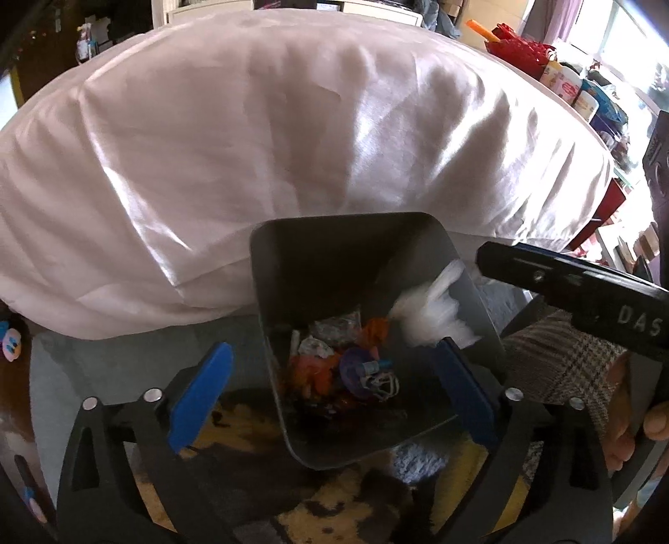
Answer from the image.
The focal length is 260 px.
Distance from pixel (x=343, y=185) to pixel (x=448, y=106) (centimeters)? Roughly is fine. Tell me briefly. The actual distance between pixel (x=448, y=106) and pixel (x=343, y=185) is close to 10 centimeters.
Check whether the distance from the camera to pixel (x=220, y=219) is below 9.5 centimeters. no
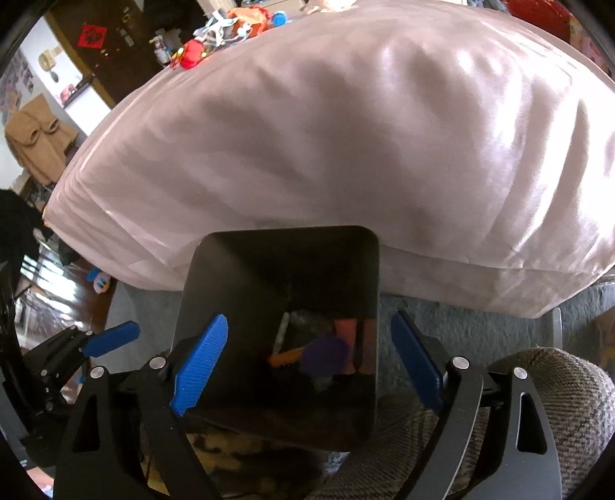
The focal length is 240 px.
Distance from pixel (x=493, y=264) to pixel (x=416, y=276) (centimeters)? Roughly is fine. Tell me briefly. The actual distance between pixel (x=416, y=276) and pixel (x=493, y=264) is close to 9 centimeters.
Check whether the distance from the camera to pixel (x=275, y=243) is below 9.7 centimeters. no
